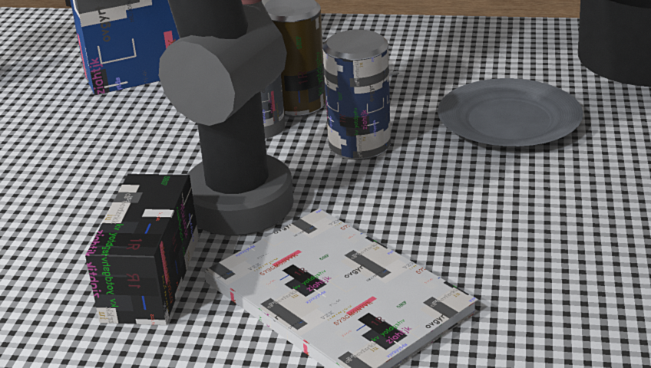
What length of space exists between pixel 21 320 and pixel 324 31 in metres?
0.632

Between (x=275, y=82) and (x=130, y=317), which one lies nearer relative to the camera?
(x=130, y=317)

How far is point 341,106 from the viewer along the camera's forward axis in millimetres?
1065

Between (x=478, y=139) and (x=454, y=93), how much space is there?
10.9 centimetres

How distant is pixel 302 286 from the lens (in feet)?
2.951

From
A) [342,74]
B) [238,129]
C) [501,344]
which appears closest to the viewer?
[501,344]

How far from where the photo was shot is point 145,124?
1.189 metres

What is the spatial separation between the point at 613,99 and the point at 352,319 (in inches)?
19.16

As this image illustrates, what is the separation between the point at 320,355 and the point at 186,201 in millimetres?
204

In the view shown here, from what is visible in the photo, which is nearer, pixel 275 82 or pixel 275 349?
pixel 275 349

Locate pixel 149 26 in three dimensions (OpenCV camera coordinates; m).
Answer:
(-0.208, -0.186, 1.241)

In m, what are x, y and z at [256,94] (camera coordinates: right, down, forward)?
(-0.063, -0.081, 0.953)

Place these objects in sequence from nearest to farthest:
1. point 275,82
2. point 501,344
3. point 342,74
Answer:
point 501,344
point 342,74
point 275,82

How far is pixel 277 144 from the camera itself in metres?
1.135

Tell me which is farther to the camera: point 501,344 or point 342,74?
point 342,74

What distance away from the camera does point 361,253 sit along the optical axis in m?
0.936

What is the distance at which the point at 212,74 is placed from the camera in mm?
905

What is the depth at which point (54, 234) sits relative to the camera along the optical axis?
1010mm

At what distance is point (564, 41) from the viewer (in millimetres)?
1316

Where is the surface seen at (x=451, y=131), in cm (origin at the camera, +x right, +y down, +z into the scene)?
(13.6, -5.7, 113.9)

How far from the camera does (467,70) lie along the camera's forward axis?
1262 mm

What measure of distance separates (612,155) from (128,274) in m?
0.516

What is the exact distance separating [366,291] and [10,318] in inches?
12.07
